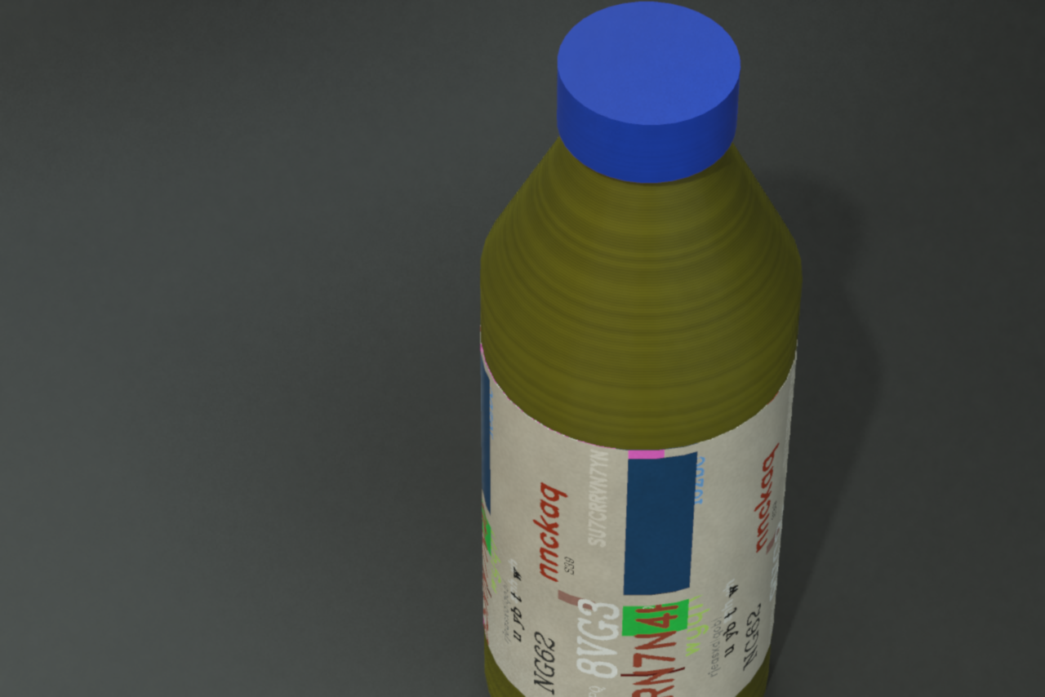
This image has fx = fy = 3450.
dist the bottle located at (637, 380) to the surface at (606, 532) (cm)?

About 4.0 centimeters

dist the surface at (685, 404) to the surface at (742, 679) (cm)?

About 8.9 centimeters

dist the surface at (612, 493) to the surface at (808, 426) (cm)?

About 13.1 centimeters

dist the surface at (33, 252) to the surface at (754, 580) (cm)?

About 20.5 centimeters

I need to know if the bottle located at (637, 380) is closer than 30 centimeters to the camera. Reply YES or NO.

NO

